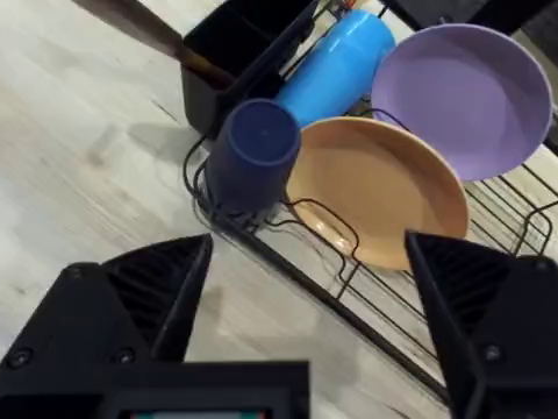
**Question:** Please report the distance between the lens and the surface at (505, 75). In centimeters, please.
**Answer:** about 38.7 cm

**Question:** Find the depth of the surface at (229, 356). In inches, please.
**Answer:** about 16.1 in

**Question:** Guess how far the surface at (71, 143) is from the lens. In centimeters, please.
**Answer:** about 41.6 cm

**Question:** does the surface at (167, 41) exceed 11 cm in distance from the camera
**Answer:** yes

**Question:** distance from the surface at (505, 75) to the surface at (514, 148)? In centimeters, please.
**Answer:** about 7.9 cm

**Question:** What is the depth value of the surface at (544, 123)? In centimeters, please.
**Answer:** about 38.3 cm

